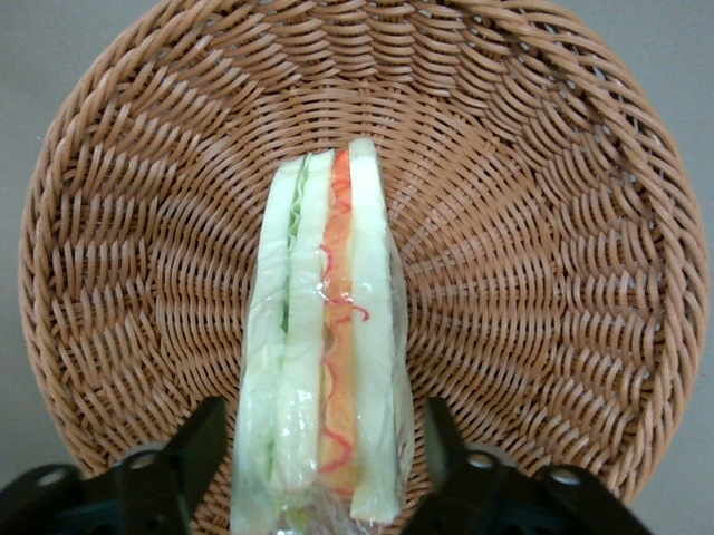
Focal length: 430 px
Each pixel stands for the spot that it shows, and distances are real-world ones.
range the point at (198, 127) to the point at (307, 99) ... 55 mm
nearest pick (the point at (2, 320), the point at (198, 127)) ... The point at (198, 127)
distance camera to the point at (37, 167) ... 187 mm
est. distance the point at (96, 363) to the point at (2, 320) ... 94 mm
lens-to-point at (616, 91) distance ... 157 mm
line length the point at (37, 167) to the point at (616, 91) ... 237 mm
